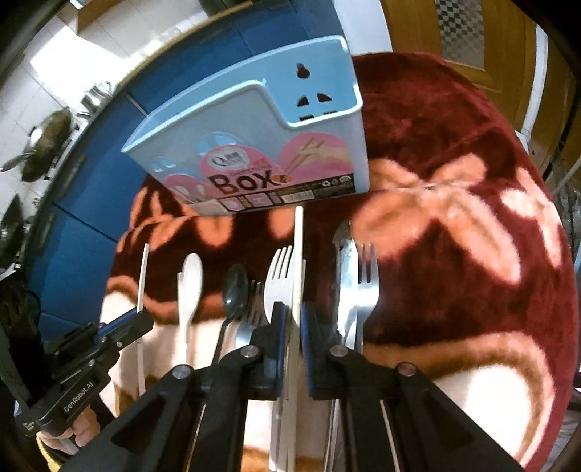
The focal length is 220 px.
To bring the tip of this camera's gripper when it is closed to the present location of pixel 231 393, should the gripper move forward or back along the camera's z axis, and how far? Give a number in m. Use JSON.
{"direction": "back", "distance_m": 0.072}

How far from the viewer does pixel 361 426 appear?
0.044 meters

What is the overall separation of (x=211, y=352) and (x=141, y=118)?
27.23 inches

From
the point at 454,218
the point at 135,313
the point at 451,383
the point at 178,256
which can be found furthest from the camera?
the point at 178,256

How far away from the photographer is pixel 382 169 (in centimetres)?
18.5

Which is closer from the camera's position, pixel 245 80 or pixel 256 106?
pixel 256 106

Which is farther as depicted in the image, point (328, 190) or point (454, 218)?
point (328, 190)

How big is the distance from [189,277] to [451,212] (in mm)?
222

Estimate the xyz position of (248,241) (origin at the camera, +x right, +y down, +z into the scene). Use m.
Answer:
(-0.035, -0.009, 0.185)

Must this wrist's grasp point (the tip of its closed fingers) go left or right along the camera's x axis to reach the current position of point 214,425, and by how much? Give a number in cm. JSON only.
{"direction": "left", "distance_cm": 2.2}

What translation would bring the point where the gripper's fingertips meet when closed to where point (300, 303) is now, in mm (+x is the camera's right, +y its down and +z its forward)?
(4, -8, -8)

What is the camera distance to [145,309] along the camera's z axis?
0.522 feet

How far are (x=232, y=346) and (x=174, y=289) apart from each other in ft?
0.305

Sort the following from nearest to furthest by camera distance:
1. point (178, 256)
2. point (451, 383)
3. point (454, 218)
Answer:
point (451, 383), point (454, 218), point (178, 256)

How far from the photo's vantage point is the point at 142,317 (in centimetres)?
14.9

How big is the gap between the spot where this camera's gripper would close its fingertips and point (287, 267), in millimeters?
29

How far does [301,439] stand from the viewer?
0.109m

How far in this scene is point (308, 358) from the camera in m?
0.079

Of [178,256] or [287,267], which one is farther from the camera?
[178,256]

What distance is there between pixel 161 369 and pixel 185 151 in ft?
0.657

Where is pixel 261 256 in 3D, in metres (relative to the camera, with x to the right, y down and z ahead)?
(-0.023, 0.004, 0.174)

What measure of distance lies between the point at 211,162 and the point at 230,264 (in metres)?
0.084

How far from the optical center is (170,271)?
21.1cm

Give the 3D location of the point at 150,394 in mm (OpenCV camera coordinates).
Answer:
(-45, 45, 49)

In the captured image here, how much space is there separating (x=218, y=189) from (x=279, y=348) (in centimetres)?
14.3

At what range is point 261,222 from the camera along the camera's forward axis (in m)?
0.189

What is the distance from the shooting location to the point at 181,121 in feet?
0.358
